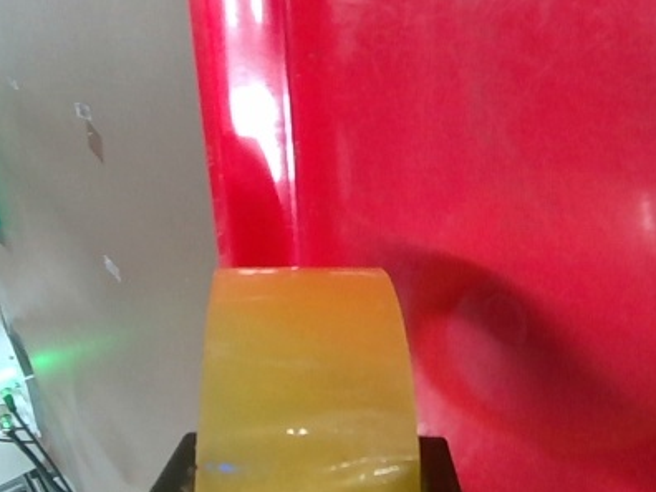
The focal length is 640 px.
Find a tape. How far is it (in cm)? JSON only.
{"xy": [308, 476], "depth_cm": 13.4}
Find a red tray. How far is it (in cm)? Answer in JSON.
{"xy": [562, 82], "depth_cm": 16.1}
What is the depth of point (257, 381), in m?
0.14
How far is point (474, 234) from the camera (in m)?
0.20
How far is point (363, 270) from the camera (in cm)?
17.5
